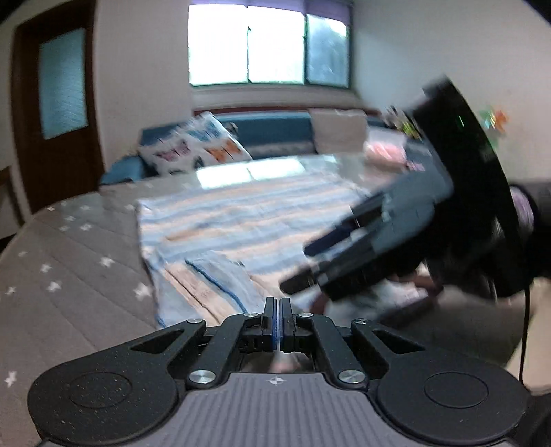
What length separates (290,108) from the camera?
2252 mm

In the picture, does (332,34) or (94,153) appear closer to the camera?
(94,153)

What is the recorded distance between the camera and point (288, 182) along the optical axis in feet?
1.69

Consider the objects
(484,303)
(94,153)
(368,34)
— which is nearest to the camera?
(484,303)

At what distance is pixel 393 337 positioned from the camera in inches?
3.30

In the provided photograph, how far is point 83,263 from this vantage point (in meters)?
0.27

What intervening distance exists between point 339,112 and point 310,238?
6.619ft

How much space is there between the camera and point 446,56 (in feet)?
4.61

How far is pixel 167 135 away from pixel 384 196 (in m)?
1.69

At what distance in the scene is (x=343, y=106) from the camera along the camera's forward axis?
2.71 meters

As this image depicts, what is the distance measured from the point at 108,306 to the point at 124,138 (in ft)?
6.33

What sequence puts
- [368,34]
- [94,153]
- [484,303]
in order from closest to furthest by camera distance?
1. [484,303]
2. [94,153]
3. [368,34]

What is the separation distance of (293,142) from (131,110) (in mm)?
1345

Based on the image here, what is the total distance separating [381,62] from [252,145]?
1.85 meters

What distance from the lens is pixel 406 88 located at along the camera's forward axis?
2004 mm

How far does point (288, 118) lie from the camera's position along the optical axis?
1.91 metres

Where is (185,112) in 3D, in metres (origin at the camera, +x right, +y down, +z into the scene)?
(-0.714, -1.018, 1.748)

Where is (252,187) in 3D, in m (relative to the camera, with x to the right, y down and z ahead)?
(-0.046, -0.104, 0.490)

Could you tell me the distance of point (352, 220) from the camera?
8.76 inches

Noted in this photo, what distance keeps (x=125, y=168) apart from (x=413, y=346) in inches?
58.99

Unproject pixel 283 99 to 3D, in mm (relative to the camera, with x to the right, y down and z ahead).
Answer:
(79, -1519, 2446)

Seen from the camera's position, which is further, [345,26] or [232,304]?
[345,26]
